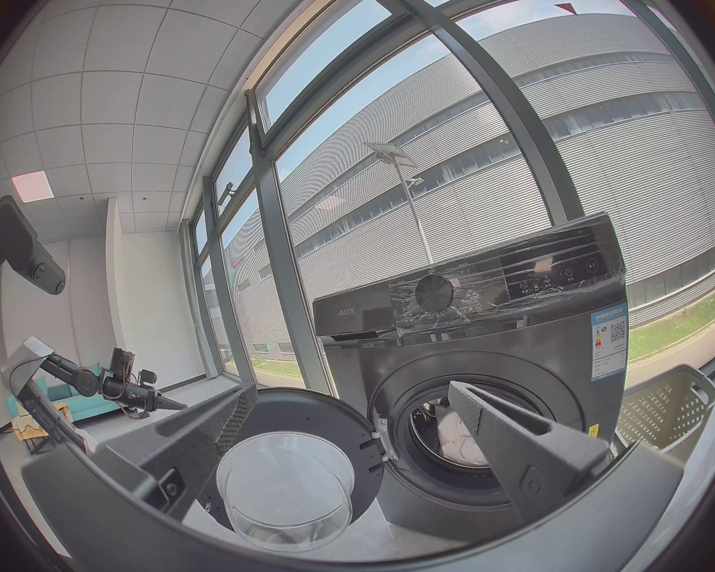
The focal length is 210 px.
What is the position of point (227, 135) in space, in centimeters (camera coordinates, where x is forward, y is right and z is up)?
(183.0, -152.1, 176.9)

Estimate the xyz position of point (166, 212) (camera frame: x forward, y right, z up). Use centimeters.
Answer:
(261.2, -324.8, 124.6)

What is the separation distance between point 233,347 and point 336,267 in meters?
1.935

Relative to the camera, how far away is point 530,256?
0.785 feet

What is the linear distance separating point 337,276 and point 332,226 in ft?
0.976

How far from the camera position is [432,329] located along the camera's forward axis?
32.8 centimetres

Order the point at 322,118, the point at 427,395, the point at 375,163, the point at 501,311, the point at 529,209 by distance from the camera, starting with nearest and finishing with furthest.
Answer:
the point at 501,311, the point at 427,395, the point at 529,209, the point at 375,163, the point at 322,118

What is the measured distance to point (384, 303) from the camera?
0.378 meters

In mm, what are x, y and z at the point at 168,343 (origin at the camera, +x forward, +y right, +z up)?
(2752, -3285, -1025)

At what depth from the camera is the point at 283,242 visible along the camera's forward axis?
1409 millimetres

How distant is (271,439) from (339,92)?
5.416ft

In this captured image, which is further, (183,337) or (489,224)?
(183,337)

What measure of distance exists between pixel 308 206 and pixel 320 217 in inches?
5.86

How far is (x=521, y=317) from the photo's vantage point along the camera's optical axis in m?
0.250

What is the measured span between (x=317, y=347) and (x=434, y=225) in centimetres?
108.6

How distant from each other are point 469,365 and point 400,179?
33.73 inches

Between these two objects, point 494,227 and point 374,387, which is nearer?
point 374,387

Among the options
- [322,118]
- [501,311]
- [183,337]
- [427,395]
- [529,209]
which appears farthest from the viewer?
[183,337]

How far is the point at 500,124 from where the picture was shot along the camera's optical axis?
1.929 ft

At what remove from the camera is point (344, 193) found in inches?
43.56

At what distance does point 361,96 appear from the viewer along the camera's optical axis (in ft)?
3.068

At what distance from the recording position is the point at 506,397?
0.275 metres

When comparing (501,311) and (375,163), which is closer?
(501,311)
